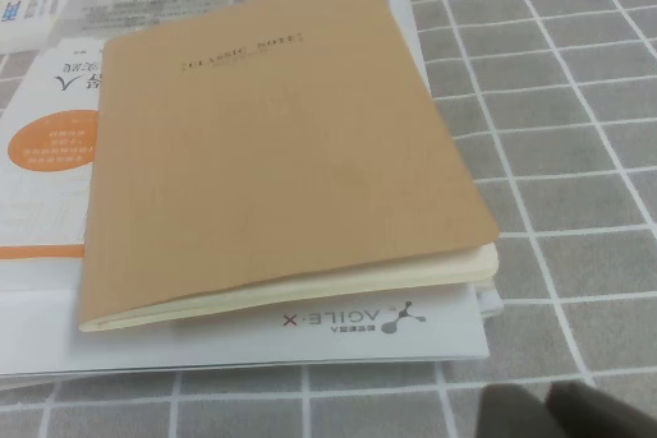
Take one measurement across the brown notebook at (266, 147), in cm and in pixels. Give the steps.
Real span ≈ 13.7 cm
Endpoints: (93, 187), (434, 110)
Span in pixels = √((434 − 93)² + (187 − 110)²) = 350 px
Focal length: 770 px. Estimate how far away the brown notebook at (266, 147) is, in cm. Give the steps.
Depth = focal length × real span / span in pixels = 770 × 13.7 / 350 = 30.1 cm
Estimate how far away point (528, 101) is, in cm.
38.5
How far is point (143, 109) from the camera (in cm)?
33.9
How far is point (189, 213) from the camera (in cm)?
28.2
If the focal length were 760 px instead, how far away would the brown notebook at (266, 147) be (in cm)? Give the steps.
Depth = focal length × real span / span in pixels = 760 × 13.7 / 350 = 29.7 cm
